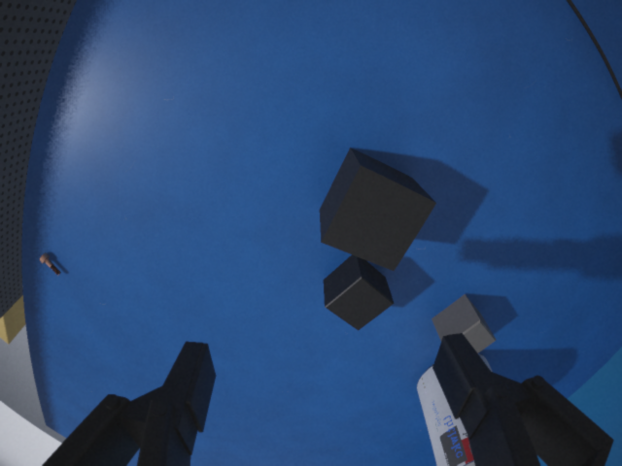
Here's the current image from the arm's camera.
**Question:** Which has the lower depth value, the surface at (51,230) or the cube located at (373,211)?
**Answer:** The cube located at (373,211)

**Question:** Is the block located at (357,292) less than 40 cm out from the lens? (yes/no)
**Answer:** Yes

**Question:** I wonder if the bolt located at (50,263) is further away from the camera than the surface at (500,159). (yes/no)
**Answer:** Yes

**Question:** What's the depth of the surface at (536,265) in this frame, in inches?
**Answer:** Approximately 8 in

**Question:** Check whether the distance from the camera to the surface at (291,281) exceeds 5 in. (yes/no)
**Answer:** Yes

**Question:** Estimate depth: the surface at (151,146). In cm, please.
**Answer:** Approximately 18 cm

